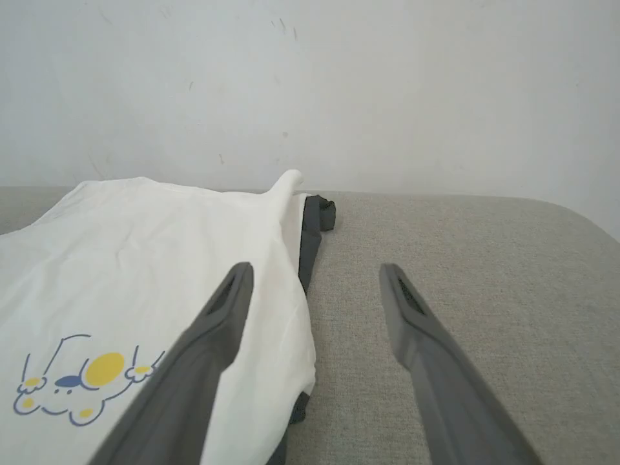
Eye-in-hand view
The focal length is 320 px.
**Which one's nearer, the spot at (535,283) or the spot at (282,286)?**
spot at (282,286)

**Depth of the spot at (602,144) from the viewer? In centimeters, please. Leave out the unit.**
50.7

**From the camera's point of view, is the spot at (79,135) or the spot at (566,293) farther away?**
spot at (79,135)

**In this image, is the spot at (264,145) over 140cm away from the camera?**
No.

